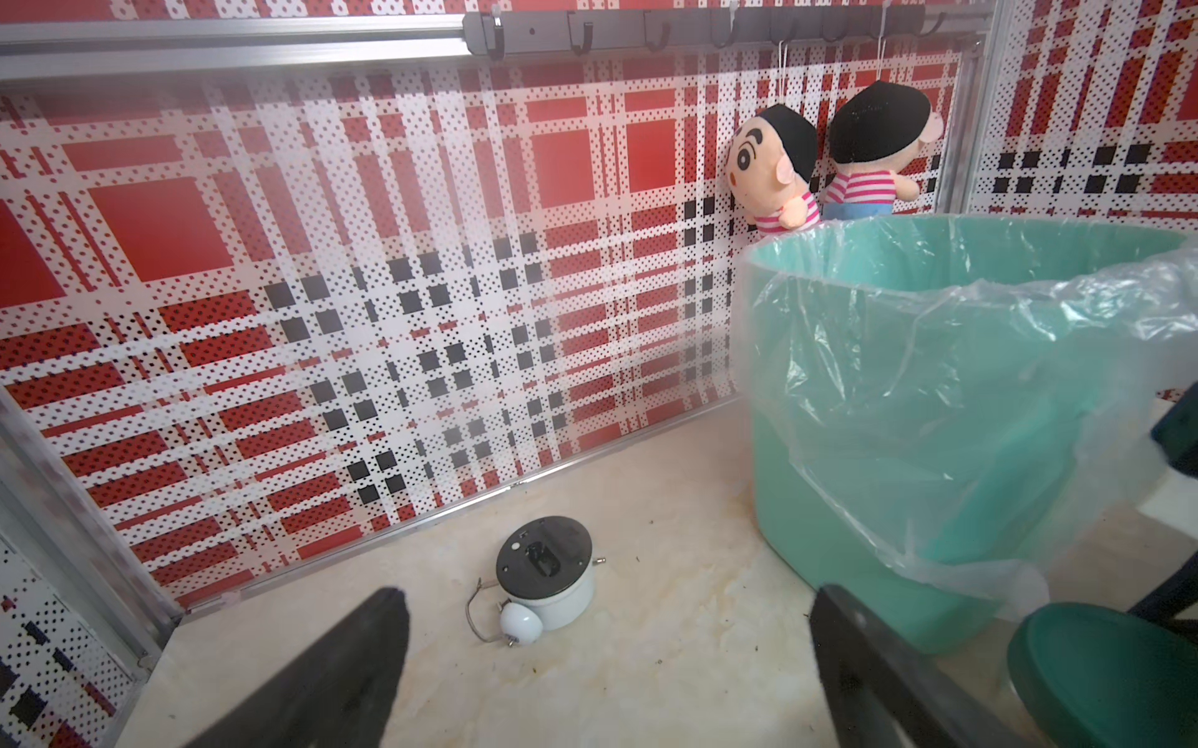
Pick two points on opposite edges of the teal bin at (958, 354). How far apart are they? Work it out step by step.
True size ≈ 31.2 cm
Edges: (966, 216), (966, 638)
Size in pixels = 638 - 216 = 422 px
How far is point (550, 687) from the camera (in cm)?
32.8
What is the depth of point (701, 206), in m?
0.577
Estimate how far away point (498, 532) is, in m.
0.477
